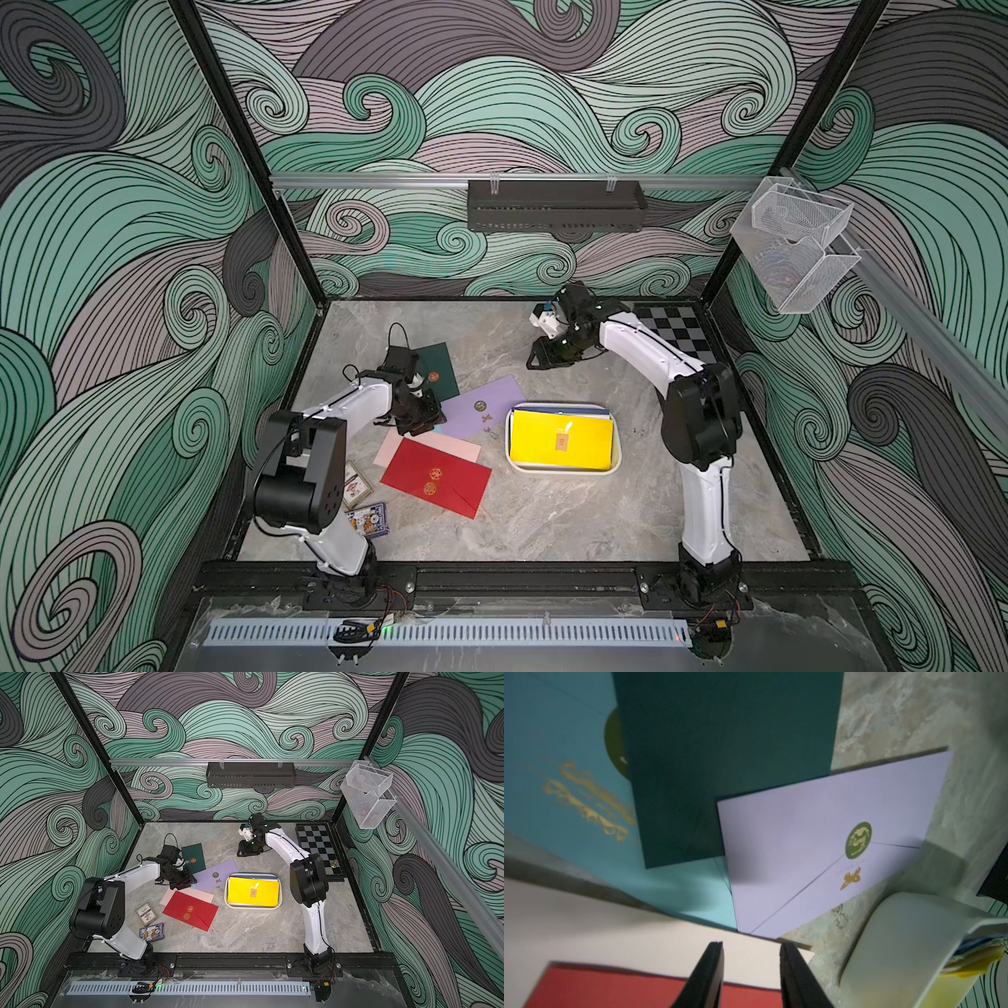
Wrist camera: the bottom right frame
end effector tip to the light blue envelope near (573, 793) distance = 3.9 inches
